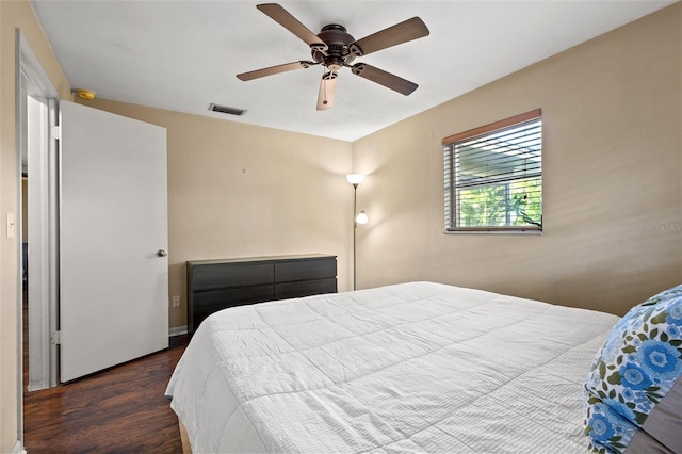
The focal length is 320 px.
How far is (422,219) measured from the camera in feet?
11.6

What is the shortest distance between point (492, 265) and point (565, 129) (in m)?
1.20

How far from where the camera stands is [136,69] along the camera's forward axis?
99.7 inches

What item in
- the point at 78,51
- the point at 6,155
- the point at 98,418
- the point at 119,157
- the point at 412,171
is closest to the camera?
the point at 6,155

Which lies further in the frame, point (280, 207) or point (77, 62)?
point (280, 207)

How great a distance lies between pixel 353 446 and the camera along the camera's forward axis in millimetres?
738

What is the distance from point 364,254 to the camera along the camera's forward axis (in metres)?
4.45

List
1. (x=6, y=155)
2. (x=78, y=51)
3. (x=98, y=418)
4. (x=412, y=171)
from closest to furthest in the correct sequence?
(x=6, y=155) → (x=98, y=418) → (x=78, y=51) → (x=412, y=171)

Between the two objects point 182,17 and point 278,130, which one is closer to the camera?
point 182,17

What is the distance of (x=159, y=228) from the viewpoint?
2.98 m

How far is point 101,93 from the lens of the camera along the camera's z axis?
2.96 meters

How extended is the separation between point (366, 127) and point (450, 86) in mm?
1309

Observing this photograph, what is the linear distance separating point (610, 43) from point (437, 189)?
1.67m

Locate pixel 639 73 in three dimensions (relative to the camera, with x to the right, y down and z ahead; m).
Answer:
(1.86, -0.96, 1.98)

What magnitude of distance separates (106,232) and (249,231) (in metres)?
1.50

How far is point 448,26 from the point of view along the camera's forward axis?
202cm

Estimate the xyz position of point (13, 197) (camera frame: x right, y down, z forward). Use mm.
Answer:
(-1632, -146, 1592)

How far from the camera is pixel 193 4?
6.00 ft

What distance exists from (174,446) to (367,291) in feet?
4.65

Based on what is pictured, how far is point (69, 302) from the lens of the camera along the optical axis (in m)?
2.42

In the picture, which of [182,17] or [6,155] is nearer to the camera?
[6,155]

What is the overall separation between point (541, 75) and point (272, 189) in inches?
116

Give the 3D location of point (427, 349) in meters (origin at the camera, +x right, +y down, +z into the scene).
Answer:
(0.35, 0.50, 1.30)
